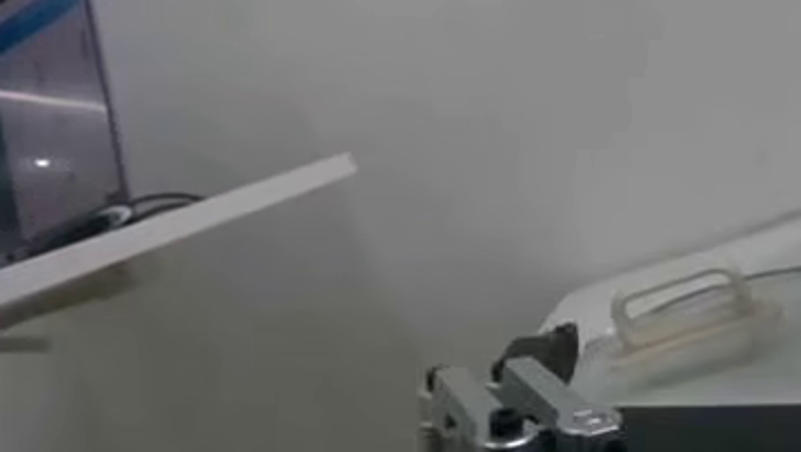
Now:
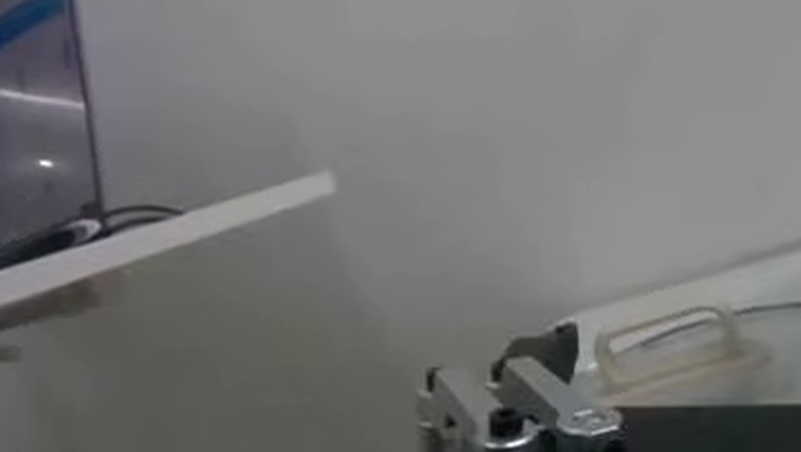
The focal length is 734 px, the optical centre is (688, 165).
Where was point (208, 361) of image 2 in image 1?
[230, 344]
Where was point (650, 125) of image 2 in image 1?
[654, 100]
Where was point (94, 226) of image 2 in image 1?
[125, 212]
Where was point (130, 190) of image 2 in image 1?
[153, 179]
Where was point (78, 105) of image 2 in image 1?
[97, 97]
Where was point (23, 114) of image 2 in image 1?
[42, 109]
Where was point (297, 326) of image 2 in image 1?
[316, 306]
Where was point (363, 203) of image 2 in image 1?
[376, 185]
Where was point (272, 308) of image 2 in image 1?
[291, 290]
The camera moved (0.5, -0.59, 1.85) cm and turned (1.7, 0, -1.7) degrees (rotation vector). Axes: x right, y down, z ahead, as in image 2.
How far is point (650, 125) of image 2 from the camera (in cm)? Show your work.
In image 1: (654, 100)
Lens distortion: small
Without the rotation = (654, 100) rotated by (-1.7, 0, 1.7) degrees = (656, 121)
Shift in x = 656 - 650 = 6 px, too small to triangulate
Depth ~ 72.9 cm
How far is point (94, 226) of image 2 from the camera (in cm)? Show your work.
In image 1: (125, 212)
Lens distortion: too large to triangulate
Depth ~ 51.5 cm
